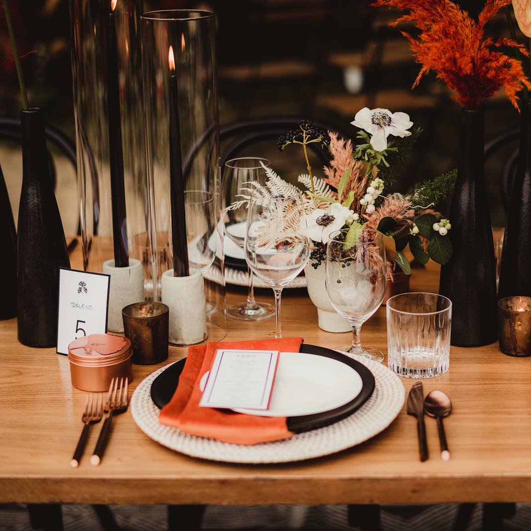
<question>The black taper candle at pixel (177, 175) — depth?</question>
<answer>1.54 meters</answer>
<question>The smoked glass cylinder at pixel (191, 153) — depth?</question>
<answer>1.61 meters</answer>
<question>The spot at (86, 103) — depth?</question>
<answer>1.61 meters</answer>
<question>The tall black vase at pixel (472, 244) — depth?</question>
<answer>1.58 meters</answer>
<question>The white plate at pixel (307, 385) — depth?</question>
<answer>1.43 meters</answer>
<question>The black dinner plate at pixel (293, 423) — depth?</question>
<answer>1.33 meters</answer>
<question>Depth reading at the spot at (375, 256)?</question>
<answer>1.48 meters</answer>
